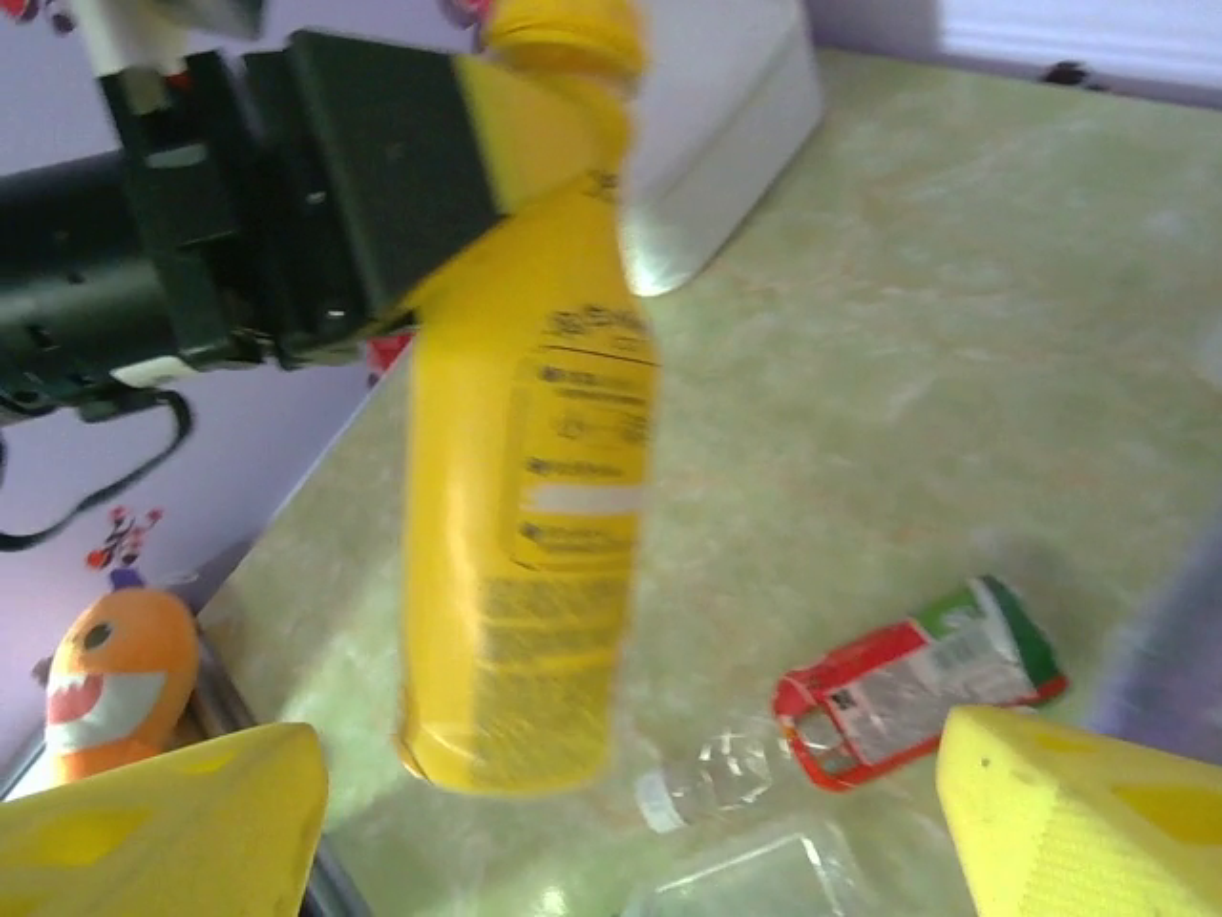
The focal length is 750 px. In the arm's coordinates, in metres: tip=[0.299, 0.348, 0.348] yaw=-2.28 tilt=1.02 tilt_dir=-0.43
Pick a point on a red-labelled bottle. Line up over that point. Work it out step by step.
Red-labelled bottle: pixel (905, 698)
Spot straight below the gripper: (914, 851)
Error right in the picture ≈ 0.013 m
Error up in the picture ≈ 0.059 m
Picture right, in the arm's axes = (cos(yaw), sin(yaw)) = (cos(-2.28), sin(-2.28)) = (-0.651, -0.759)
Picture up, in the arm's axes = (-sin(yaw), cos(yaw)) = (0.759, -0.651)
Move = error right · picture right + error up · picture up = 0.013 · (-0.651, -0.759) + 0.059 · (0.759, -0.651) = (0.036, -0.048) m
Target = tip + move = (0.299, 0.348) + (0.036, -0.048) = (0.335, 0.300) m
Length of the move = √(0.036² + (-0.048)²) = 0.060 m
Lined up already (within 0.02 m)? 0.060 ≥ 0.02, so no
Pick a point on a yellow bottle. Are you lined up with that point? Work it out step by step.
Yellow bottle: pixel (535, 514)
Spot straight below the gripper: (914, 851)
Error right in the picture ≈ -0.044 m
Error up in the picture ≈ 0.062 m
Picture right, in the arm's axes = (cos(yaw), sin(yaw)) = (cos(-2.28), sin(-2.28)) = (-0.651, -0.759)
Picture up, in the arm's axes = (-sin(yaw), cos(yaw)) = (0.759, -0.651)
Move = error right · picture right + error up · picture up = -0.044 · (-0.651, -0.759) + 0.062 · (0.759, -0.651) = (0.076, -0.007) m
Target = tip + move = (0.299, 0.348) + (0.076, -0.007) = (0.375, 0.341) m
Length of the move = √(0.076² + (-0.007)²) = 0.076 m
Lined up (within 0.02 m)? 0.076 ≥ 0.02, so no
